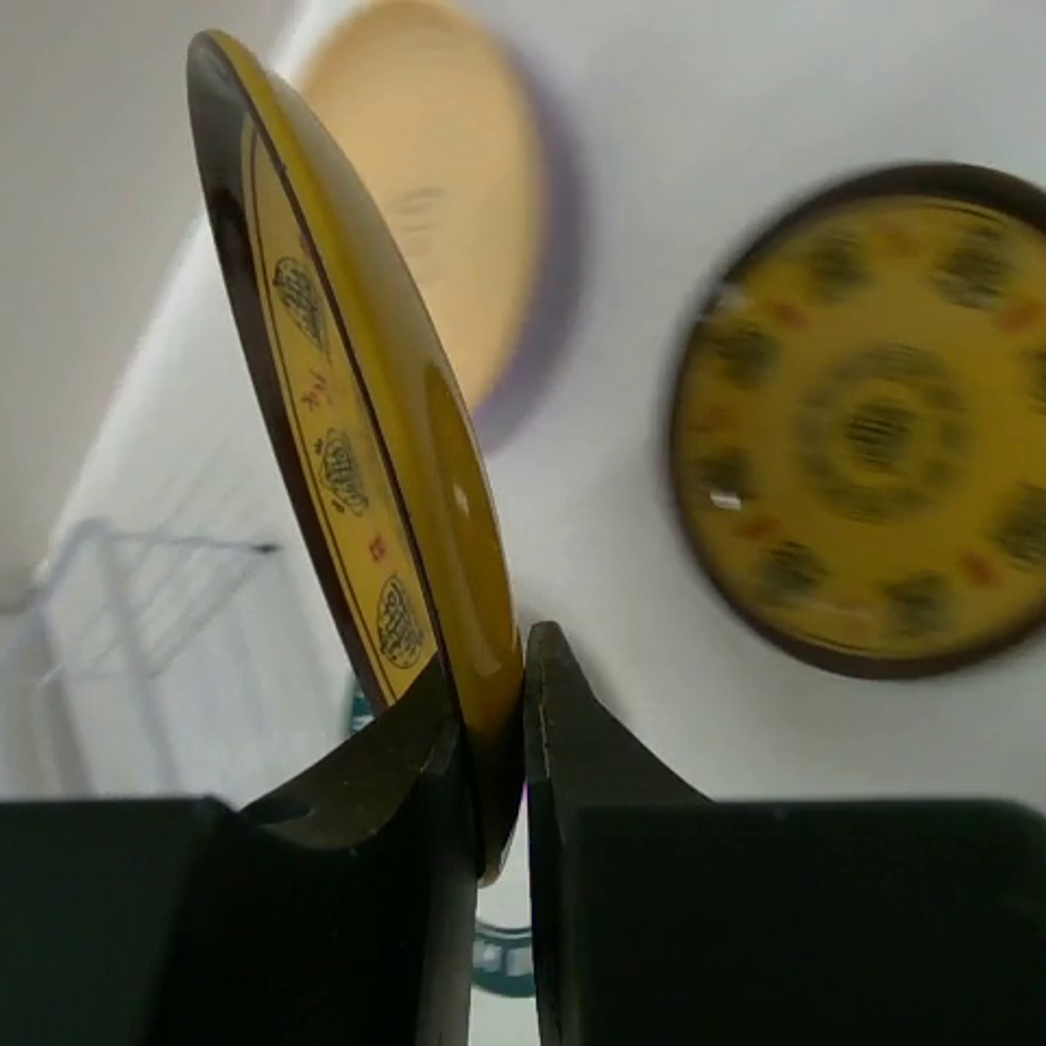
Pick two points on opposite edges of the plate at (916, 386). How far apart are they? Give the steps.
True size ≈ 14.8 cm
Edges: (913, 166), (913, 676)
Apparent size = 676 - 166 = 510 px
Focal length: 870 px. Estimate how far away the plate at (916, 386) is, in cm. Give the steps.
Distance = focal length · true size / apparent size = 870 · 14.8 / 510 = 25.2 cm
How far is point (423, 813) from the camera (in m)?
0.072
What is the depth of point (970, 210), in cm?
23.8
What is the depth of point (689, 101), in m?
0.312
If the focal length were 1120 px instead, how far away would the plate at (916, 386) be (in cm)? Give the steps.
Distance = focal length · true size / apparent size = 1120 · 14.8 / 510 = 32.5 cm
